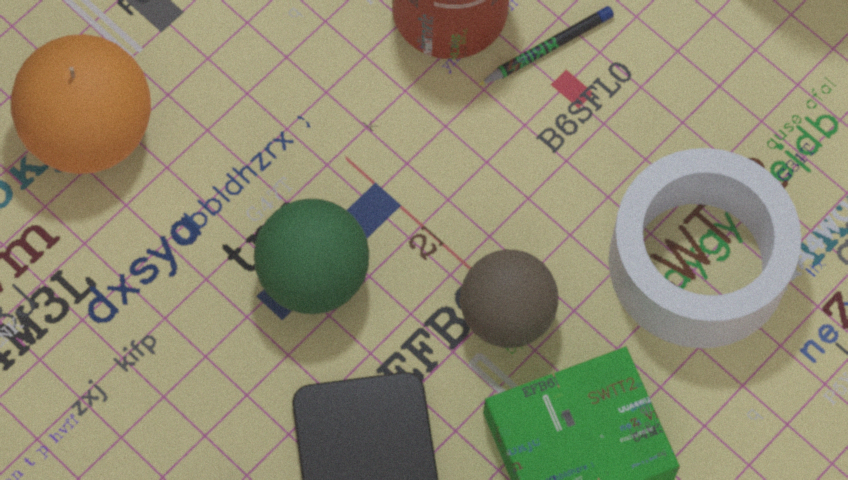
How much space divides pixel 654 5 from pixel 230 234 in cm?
29.9

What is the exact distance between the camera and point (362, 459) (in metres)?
1.362

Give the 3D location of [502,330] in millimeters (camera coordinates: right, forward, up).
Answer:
(44, 1356, -51)

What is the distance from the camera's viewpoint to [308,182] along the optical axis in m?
1.432

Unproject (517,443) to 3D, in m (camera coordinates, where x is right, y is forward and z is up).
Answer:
(0.052, 1.345, -0.114)

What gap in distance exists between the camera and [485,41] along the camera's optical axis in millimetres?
1450

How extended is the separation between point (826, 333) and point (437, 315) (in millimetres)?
228

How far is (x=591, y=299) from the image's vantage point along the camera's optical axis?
1409 millimetres

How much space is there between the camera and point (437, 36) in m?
1.430

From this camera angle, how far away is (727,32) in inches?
58.03

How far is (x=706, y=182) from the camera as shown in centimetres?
140.1

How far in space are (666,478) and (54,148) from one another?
0.397 m

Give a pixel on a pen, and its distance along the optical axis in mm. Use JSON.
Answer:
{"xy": [550, 44], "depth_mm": 1460}

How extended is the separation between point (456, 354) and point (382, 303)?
53mm

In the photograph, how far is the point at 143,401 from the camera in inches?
54.36
